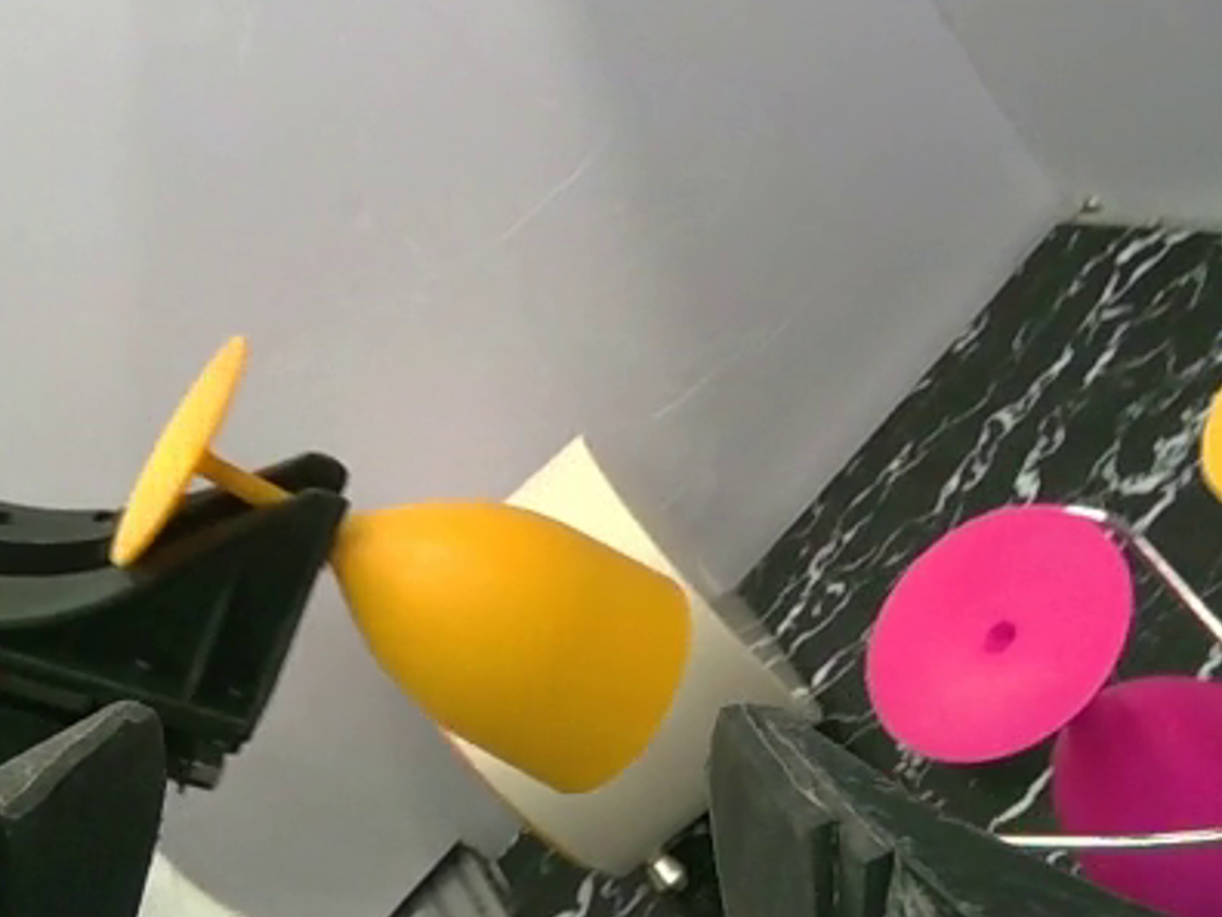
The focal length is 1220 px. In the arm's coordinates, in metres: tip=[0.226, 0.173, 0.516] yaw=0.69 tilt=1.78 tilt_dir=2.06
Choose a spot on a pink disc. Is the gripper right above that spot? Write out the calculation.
Pink disc: pixel (1004, 631)
Going straight down, the gripper lands: below the image
Gap right in the image ≈ 0.048 m
Gap up in the image ≈ 0.143 m
Image right, in the arm's axes = (cos(yaw), sin(yaw)) = (cos(0.69), sin(0.69)) = (0.771, 0.637)
Image up, in the arm's axes = (-sin(yaw), cos(yaw)) = (-0.637, 0.771)
Move = gap right · image right + gap up · image up = 0.048 · (0.771, 0.637) + 0.143 · (-0.637, 0.771) = (-0.054, 0.141) m
Goal = tip + move = (0.226, 0.173) + (-0.054, 0.141) = (0.172, 0.314) m
Distance to move = √((-0.054)² + 0.141²) = 0.151 m
Lined up (within 0.02 m)? 0.151 ≥ 0.02, so no
